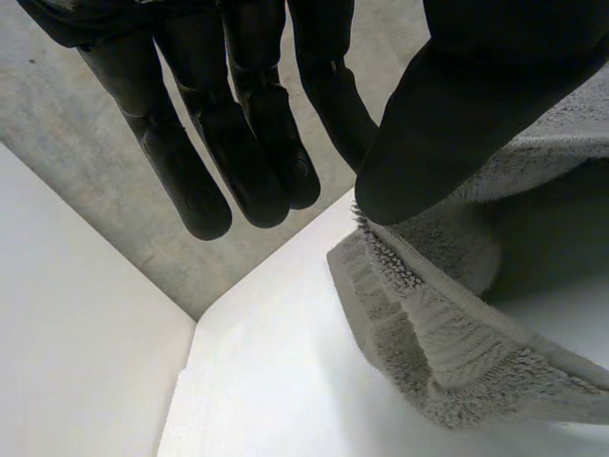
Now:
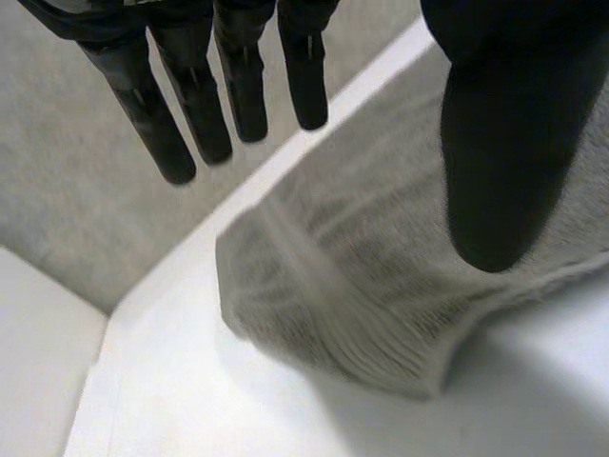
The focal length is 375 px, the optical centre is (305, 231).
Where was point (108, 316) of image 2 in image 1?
[195, 321]
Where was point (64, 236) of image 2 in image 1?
[165, 244]
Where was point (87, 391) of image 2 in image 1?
[176, 394]
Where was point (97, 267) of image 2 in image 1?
[190, 274]
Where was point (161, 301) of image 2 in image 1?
[248, 317]
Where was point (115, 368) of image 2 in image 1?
[204, 377]
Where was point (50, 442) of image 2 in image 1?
[147, 438]
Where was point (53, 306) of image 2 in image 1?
[152, 307]
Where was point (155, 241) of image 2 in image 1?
[243, 255]
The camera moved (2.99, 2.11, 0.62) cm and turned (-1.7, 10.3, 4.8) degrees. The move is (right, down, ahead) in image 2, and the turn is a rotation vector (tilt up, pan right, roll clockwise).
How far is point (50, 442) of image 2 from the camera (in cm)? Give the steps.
Same point in image 1: (147, 438)
Lens distortion: small
Without the rotation = (147, 438) rotated by (1.7, -10.3, -4.8) degrees = (84, 459)
Parallax in x = 84 - 50 = 34 px
Pixels from centre = 84 - 305 = -221 px
Depth = (focal length × move right - pixels from centre × move ahead) / parallax = (375 × 2.99 - (-221) × 0.62) / 34 = (1121.25 - (-137.02)) / 34 = 1258.27 / 34 = 37.0 cm
